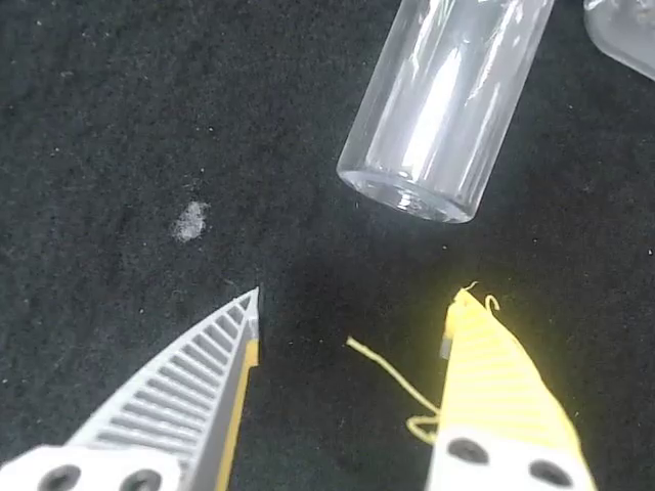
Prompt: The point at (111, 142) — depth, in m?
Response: In this image, the depth of the point at (111, 142) is roughly 0.143 m.

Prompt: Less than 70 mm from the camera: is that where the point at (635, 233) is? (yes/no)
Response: no

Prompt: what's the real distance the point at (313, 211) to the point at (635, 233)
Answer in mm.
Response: In the real scene, the point at (313, 211) and the point at (635, 233) are separated by 118 mm, point to point.

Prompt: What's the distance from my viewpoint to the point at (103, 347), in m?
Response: The distance between the lens and the point at (103, 347) is 0.143 m.

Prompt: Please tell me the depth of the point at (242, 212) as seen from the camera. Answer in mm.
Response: In this image, the depth of the point at (242, 212) is roughly 148 mm.

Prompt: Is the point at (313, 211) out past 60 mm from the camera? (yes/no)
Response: yes

